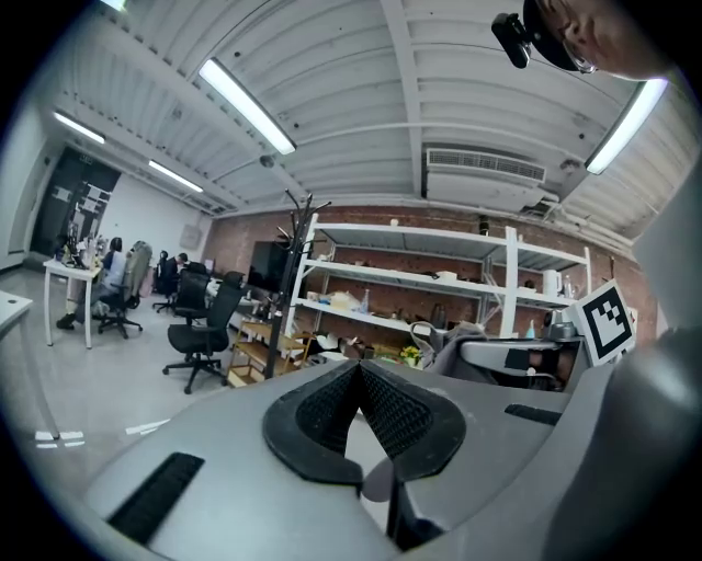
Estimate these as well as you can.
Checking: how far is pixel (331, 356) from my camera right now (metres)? 1.440 metres.
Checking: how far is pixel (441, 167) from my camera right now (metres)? 1.424 metres.
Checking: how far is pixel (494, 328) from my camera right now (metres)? 1.499 metres.
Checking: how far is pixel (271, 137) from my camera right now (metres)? 1.226 metres.
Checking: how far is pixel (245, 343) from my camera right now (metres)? 1.457 metres.
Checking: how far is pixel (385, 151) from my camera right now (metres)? 1.669 metres.
